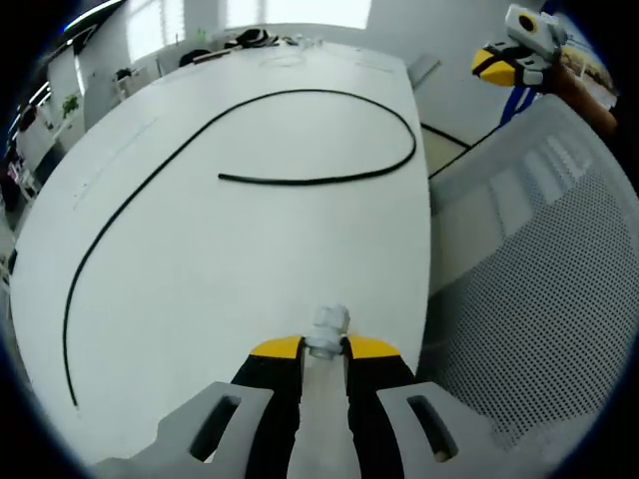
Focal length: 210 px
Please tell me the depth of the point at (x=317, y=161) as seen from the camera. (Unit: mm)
252 millimetres
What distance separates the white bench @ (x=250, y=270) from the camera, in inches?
6.7 inches
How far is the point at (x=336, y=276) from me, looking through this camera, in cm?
17.6 centimetres
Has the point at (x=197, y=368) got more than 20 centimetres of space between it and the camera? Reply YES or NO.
NO
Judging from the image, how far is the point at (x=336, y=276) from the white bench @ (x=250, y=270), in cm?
7.4 centimetres
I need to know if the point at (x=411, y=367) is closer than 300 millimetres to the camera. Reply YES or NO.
YES
